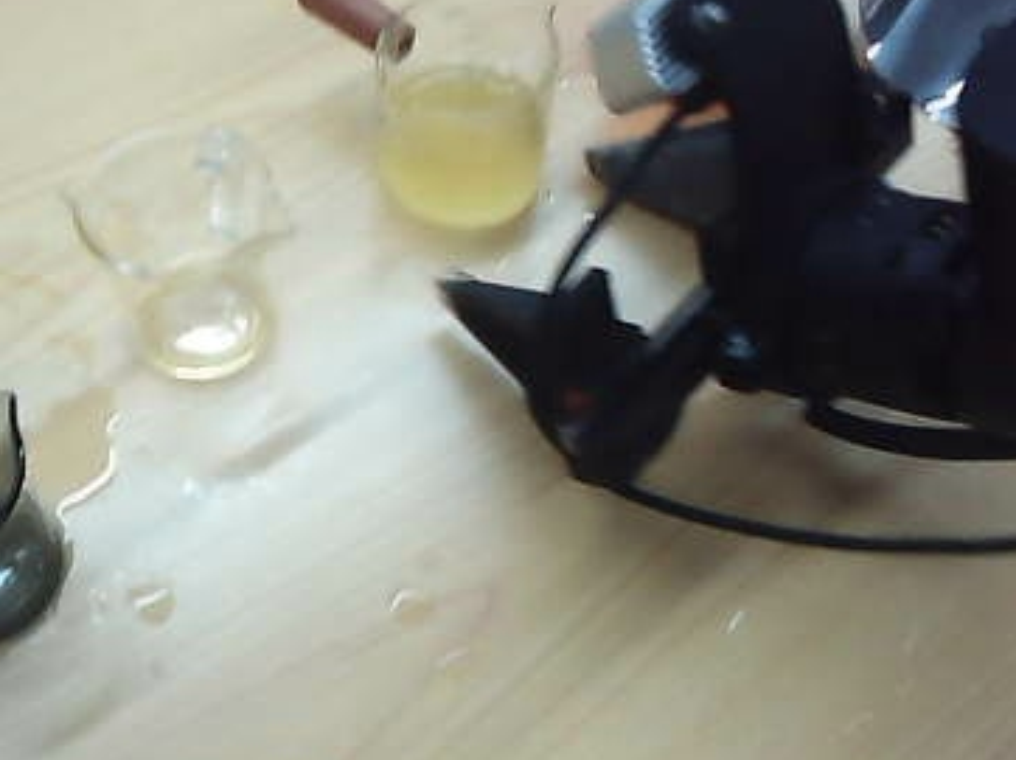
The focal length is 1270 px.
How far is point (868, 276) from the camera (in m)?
0.311
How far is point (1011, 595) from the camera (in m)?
0.370
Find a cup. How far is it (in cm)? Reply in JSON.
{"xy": [178, 208], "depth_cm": 45.7}
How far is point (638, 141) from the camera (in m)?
0.447
